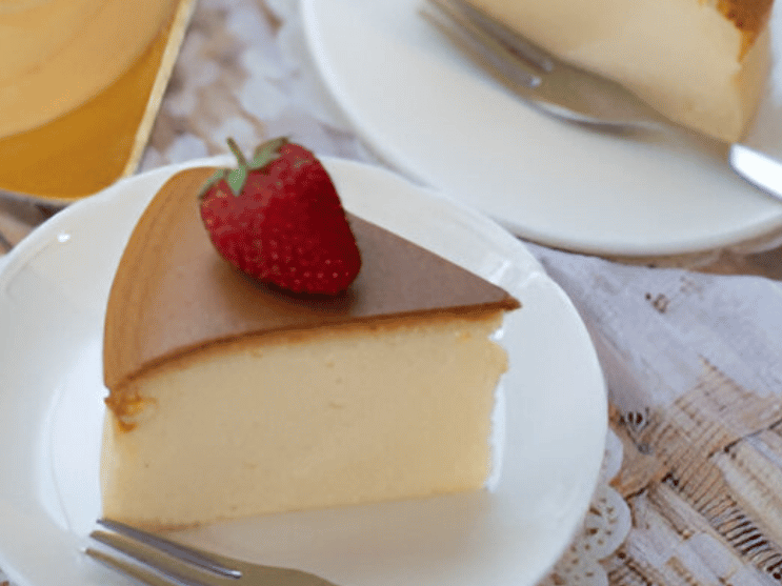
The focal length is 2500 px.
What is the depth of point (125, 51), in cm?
61.6
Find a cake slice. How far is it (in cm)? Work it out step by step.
Location: (288, 376)
Edge pixels: (105, 379), (500, 376)
Size in pixels = sqrt((500 - 105)^2 + (379 - 376)^2) = 395 px
Physical size ≈ 8.1 cm
Distance = focal length * physical size / size in pixels = 2500 * 8.1 / 395 = 51.3 cm
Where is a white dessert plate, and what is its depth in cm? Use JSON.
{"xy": [358, 548], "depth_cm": 51.6}
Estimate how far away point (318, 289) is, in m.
0.505
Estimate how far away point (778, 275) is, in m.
0.577
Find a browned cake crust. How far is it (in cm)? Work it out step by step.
Location: (241, 306)
Edge pixels: (112, 294), (516, 300)
Size in pixels = sqrt((516 - 112)^2 + (300 - 294)^2) = 404 px
Physical size ≈ 8.2 cm
Distance = focal length * physical size / size in pixels = 2500 * 8.2 / 404 = 50.7 cm
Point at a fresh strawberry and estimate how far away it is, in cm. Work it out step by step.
Location: (280, 220)
Edge pixels: (228, 144), (346, 284)
Size in pixels = sqrt((346 - 228)^2 + (284 - 144)^2) = 183 px
Physical size ≈ 3.7 cm
Distance = focal length * physical size / size in pixels = 2500 * 3.7 / 183 = 50.5 cm
